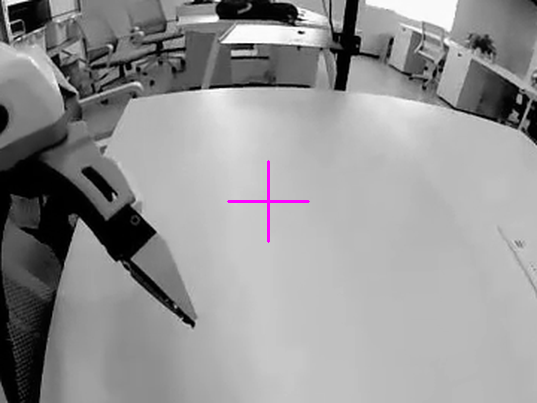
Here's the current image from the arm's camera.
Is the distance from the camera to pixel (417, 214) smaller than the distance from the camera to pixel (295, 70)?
yes
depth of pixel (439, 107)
748 mm
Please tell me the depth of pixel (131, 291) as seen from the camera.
264 mm
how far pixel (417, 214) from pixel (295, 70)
2660 mm
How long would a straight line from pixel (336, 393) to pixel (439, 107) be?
798 mm
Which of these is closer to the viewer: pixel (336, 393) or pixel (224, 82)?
pixel (336, 393)
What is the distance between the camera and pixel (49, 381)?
185 mm
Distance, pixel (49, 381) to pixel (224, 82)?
2839 mm
